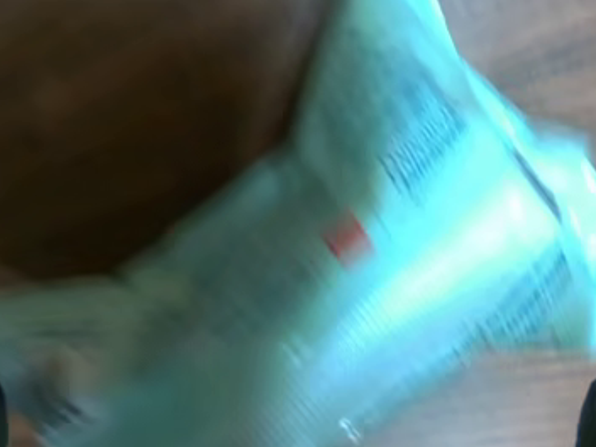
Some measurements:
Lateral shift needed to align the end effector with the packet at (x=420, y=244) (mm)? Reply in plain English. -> I need to move sideways to line up with the packet, and the move is 24 mm right.
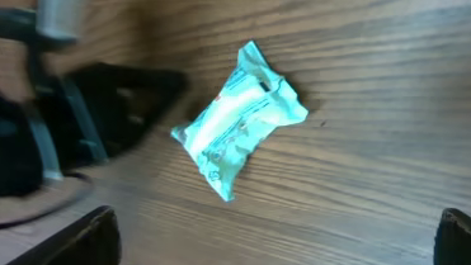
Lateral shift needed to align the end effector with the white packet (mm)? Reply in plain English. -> I need to move sideways to line up with the white packet, and the move is 18 mm left.
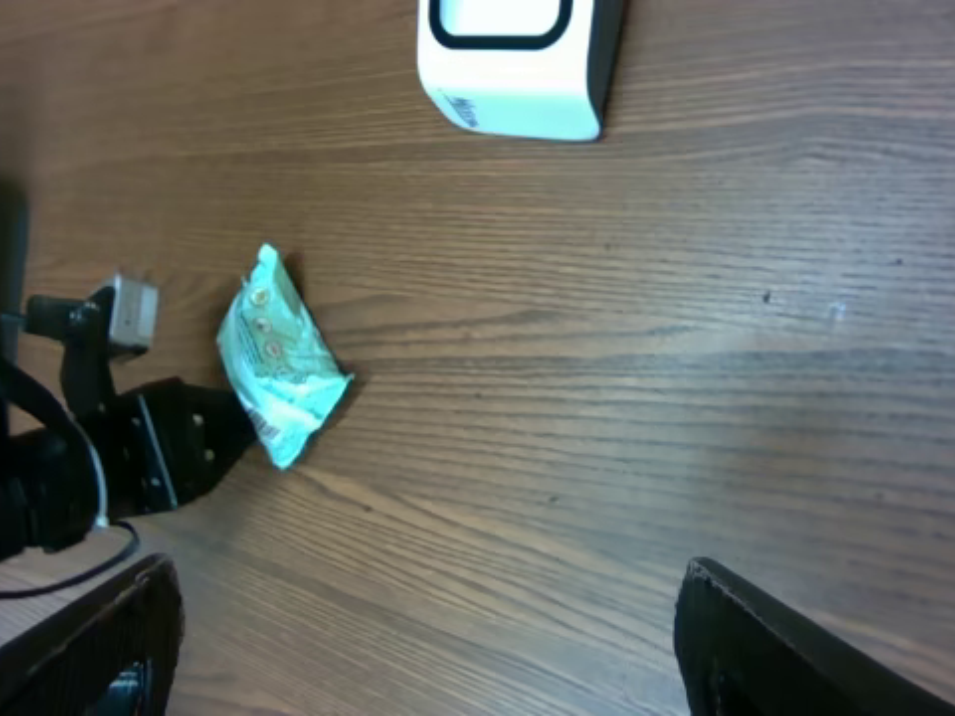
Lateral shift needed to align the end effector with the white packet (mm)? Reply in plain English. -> I need to move sideways to line up with the white packet, and the move is 90 mm left.
